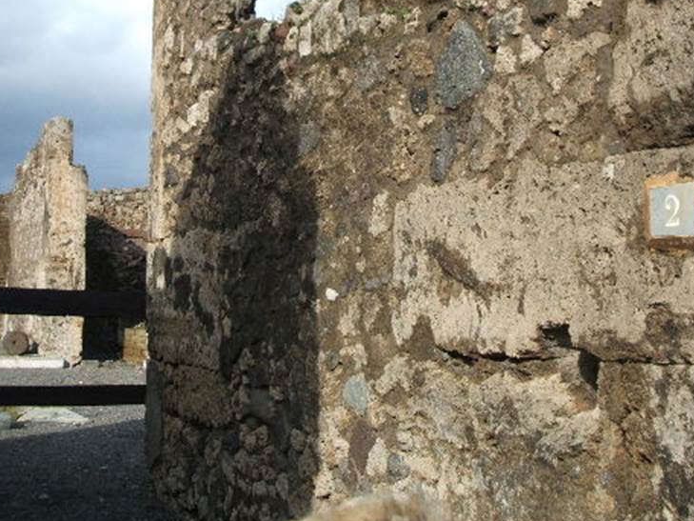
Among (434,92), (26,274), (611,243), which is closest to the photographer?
(611,243)

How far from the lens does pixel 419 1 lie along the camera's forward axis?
3.44 meters

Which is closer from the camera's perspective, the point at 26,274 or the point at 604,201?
the point at 604,201

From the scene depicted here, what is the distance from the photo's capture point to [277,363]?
13.9 feet

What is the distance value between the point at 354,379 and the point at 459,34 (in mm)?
1235

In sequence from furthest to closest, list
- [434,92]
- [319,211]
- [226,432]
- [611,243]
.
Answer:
[226,432] → [319,211] → [434,92] → [611,243]

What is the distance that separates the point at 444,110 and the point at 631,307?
997mm

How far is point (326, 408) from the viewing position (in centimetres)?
386

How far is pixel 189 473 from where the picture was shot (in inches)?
200

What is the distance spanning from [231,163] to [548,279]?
2.20 meters

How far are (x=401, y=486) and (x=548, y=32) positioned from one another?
1486 millimetres

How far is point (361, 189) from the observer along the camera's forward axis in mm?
3707

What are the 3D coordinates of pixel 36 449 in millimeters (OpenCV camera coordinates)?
(-2020, 1227, 6891)

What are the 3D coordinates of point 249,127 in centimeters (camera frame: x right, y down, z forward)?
(-42, -57, 453)

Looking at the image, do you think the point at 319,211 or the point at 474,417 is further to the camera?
the point at 319,211

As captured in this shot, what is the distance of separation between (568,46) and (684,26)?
381 millimetres

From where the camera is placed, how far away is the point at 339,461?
3.77 metres

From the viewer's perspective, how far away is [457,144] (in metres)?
3.21

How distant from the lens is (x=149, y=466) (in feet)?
18.4

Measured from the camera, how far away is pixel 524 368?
2.95 metres

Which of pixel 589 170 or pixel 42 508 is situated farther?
pixel 42 508

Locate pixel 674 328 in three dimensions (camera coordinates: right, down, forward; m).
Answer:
(0.75, 0.15, 2.46)

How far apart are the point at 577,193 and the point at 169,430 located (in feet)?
10.3
